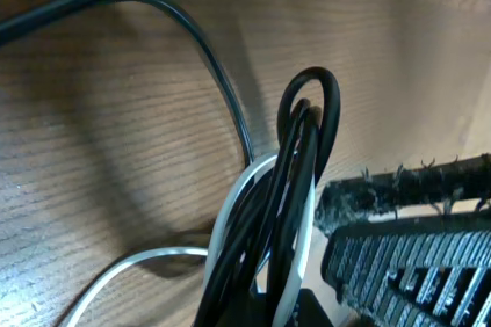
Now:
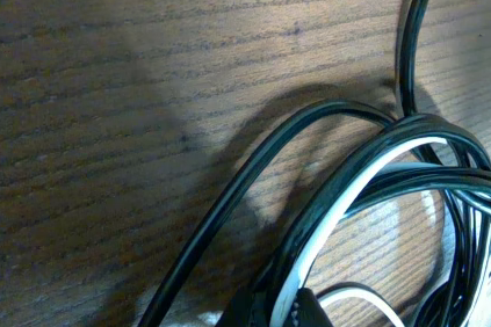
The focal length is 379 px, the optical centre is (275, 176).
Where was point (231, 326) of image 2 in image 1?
on the gripper
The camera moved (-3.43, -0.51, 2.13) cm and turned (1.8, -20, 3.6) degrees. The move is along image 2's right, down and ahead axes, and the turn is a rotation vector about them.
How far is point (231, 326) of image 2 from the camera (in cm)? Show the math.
Same point in image 1: it moves with the camera, so can't triangulate
Estimated depth ≈ 7.2 cm
